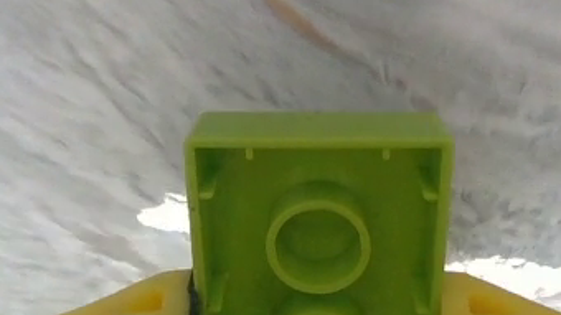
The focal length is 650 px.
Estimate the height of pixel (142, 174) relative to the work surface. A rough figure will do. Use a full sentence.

Pixel (142, 174) is 0 centimetres above the work surface.

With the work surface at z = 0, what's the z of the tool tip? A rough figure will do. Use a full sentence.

The tool tip's height over the work surface is 3 centimetres.

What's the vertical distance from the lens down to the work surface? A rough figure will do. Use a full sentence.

The camera is 11 centimetres above the work surface.

